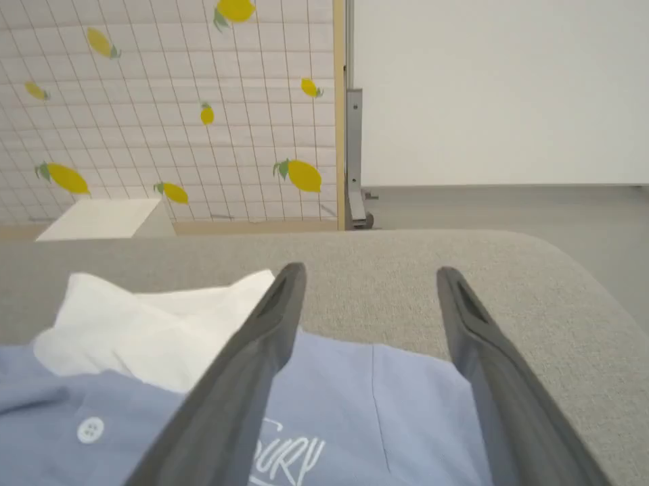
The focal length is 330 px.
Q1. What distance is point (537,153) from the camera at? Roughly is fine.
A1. 94 cm.

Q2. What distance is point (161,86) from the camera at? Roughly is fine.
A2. 71 cm.

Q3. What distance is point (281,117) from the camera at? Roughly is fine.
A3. 74 cm.

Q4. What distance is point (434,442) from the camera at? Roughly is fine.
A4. 20 cm.

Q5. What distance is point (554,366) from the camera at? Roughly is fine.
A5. 25 cm.

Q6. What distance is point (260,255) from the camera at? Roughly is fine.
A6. 36 cm.

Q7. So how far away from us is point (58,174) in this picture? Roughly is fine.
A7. Roughly 84 cm.

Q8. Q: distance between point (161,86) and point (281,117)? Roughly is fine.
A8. Around 25 cm.

